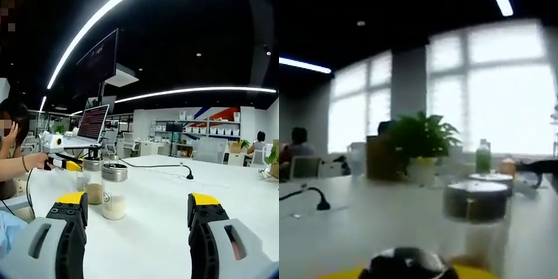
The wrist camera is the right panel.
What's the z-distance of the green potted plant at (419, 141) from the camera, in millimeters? The depth is 1086 mm.
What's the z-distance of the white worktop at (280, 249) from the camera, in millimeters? The depth is 252 mm.
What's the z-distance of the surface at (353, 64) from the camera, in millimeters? The depth is 4076 mm.
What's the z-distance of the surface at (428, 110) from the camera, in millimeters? The depth is 3063 mm.
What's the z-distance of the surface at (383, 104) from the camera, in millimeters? The depth is 3576 mm.
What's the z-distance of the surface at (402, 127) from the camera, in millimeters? The depth is 1123 mm.
